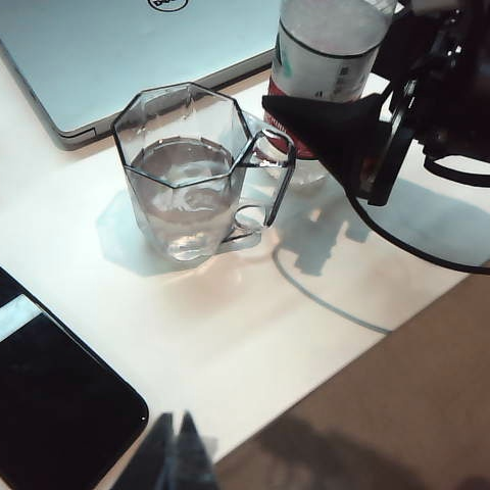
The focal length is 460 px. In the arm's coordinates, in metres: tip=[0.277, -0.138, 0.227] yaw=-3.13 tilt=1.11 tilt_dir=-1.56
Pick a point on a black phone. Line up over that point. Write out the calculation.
Black phone: pixel (8, 373)
Going straight down, the gripper lands: below the picture
Gap right in the picture ≈ -0.121 m
Gap up in the picture ≈ 0.072 m
Picture right, in the arm's axes = (cos(yaw), sin(yaw)) = (cos(-3.13), sin(-3.13)) = (-1.000, -0.012)
Picture up, in the arm's axes = (-sin(yaw), cos(yaw)) = (0.012, -1.000)
Move = gap right * picture right + gap up * picture up = -0.121 * (-1.000, -0.012) + 0.072 * (0.012, -1.000) = (0.122, -0.071) m
Goal = tip + move = (0.277, -0.138) + (0.122, -0.071) = (0.399, -0.209) m
Distance to move = sqrt(0.122^2 + (-0.071)^2) = 0.141 m
Lined up before moving (within 0.02 m)? 0.141 >= 0.02, so no
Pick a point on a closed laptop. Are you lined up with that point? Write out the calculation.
Closed laptop: pixel (130, 51)
Going straight down, the gripper lands: below the picture
Gap right in the picture ≈ -0.078 m
Gap up in the picture ≈ 0.358 m
Picture right, in the arm's axes = (cos(yaw), sin(yaw)) = (cos(-3.13), sin(-3.13)) = (-1.000, -0.012)
Picture up, in the arm's axes = (-sin(yaw), cos(yaw)) = (0.012, -1.000)
Move = gap right * picture right + gap up * picture up = -0.078 * (-1.000, -0.012) + 0.358 * (0.012, -1.000) = (0.082, -0.357) m
Goal = tip + move = (0.277, -0.138) + (0.082, -0.357) = (0.359, -0.495) m
Distance to move = sqrt(0.082^2 + (-0.357)^2) = 0.366 m
Lined up (within 0.02 m)? 0.366 >= 0.02, so no
